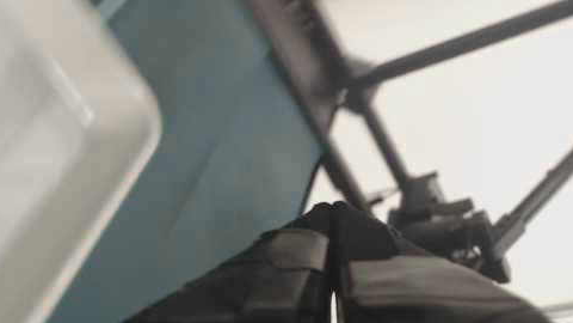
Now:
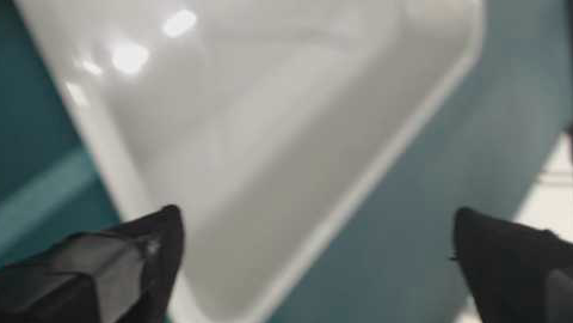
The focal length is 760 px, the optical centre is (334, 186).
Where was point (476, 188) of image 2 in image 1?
[231, 243]
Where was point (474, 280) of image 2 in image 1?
on the gripper
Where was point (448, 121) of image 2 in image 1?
[176, 197]
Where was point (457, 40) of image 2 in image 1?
[145, 131]
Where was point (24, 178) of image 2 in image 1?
out of view
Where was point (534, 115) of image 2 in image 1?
[273, 164]
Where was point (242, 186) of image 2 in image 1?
out of view
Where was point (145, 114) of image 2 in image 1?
out of view
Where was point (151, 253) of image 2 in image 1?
on the gripper
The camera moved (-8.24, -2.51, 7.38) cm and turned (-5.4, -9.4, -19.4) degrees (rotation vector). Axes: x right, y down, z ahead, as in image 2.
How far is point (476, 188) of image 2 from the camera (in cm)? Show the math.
In image 1: (231, 243)
Lens distortion: small
Without the rotation = (231, 243) rotated by (5.4, 9.4, 19.4) degrees = (353, 156)
Shift in x = 353 - 476 = -123 px
Pixels from centre = 353 - 334 = 19 px
Depth = (focal length * move right - pixels from centre * move ahead) / shift = (760 * (-8.24) - 19 * 7.38) / (-123) = (-6262.4 - 140.22) / (-123) = -6402.62 / (-123) = 52.1 cm
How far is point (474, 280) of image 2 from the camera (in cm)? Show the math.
In image 1: it moves with the camera, so can't triangulate
Estimated depth: about 15.6 cm
